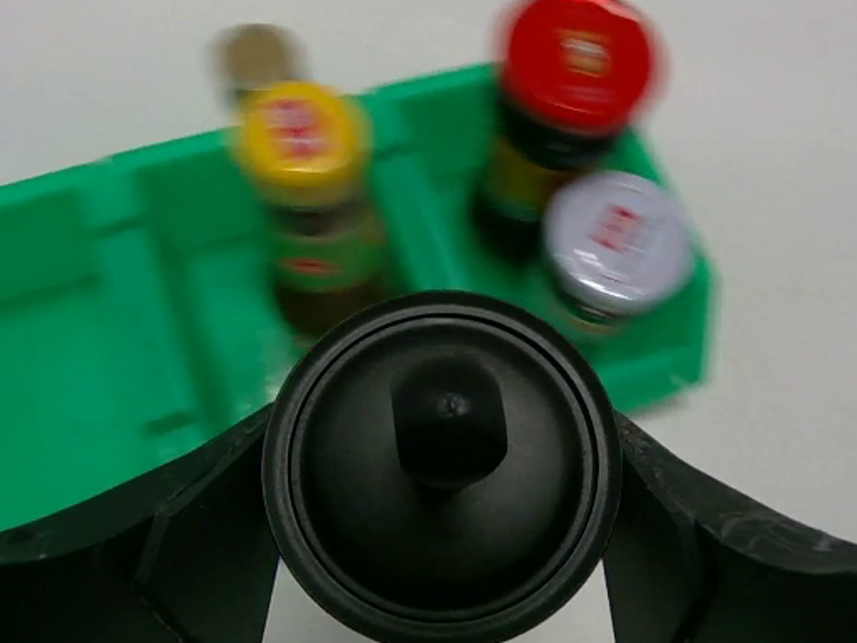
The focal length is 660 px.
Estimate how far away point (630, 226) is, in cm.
27.9
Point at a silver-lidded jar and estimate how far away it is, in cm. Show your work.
Location: (620, 255)
Edge pixels: (607, 171), (629, 318)
Apparent size = √((629 − 607)² + (318 − 171)²) = 149 px
Physical size ≈ 6.5 cm
Distance = focal length × physical size ÷ apparent size = 660 × 6.5 ÷ 149 = 28.8 cm
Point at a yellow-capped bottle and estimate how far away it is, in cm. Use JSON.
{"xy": [303, 134], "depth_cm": 16.9}
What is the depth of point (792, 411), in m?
0.369
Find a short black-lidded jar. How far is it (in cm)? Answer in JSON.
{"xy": [444, 457], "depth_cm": 8.6}
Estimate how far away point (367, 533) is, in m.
0.107
